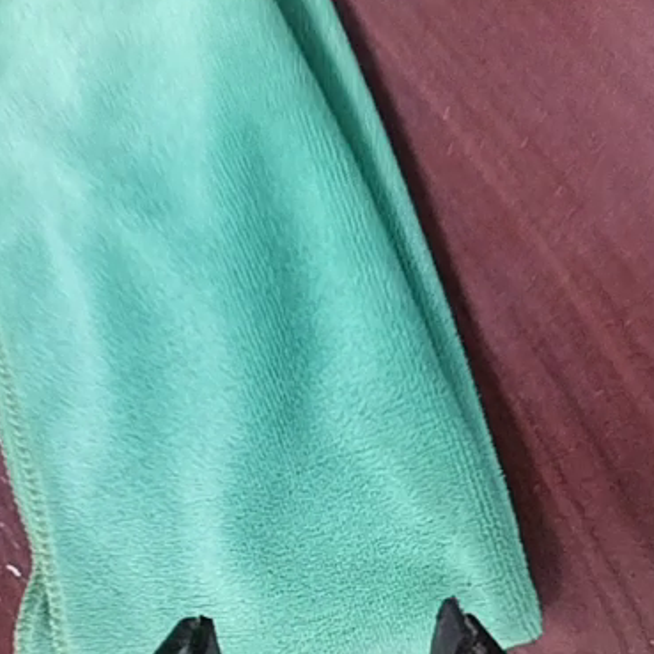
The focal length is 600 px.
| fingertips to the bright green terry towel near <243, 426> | 7.1 cm |
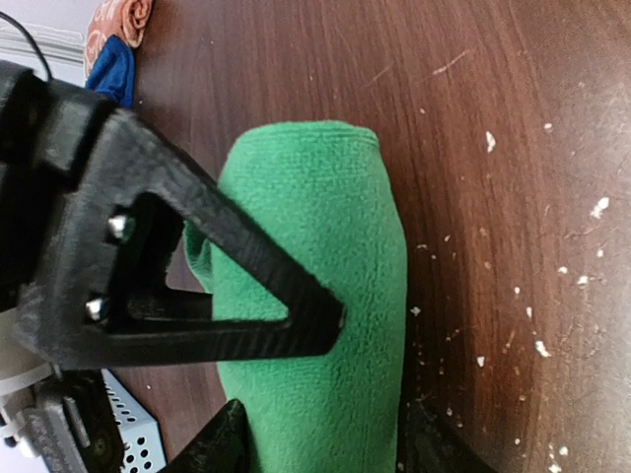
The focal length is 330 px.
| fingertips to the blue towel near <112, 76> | 38.4 cm |
